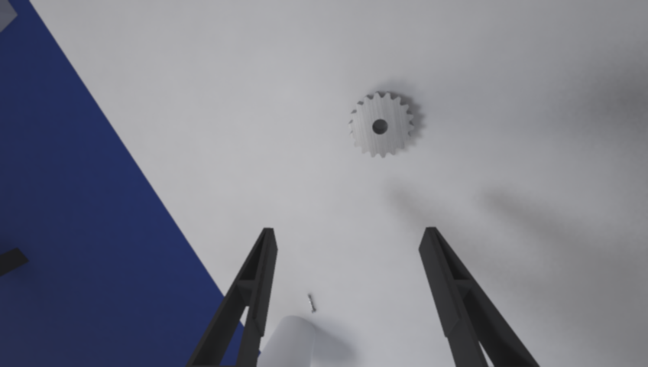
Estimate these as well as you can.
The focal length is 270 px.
Tell me the distance from the camera to the bolt at [313, 309].
[A] 0.315 m
[B] 0.196 m
[A]
Between pixel [331, 70] and pixel [181, 255], which is at greater depth?
[A] pixel [181, 255]
[B] pixel [331, 70]
[A]
distance from camera to the gear at [377, 135]?
[A] 0.298 m
[B] 0.428 m
[C] 0.207 m
[C]
Which of these two is further from the camera: pixel [534, 126], pixel [74, 17]?
[A] pixel [74, 17]
[B] pixel [534, 126]
[A]
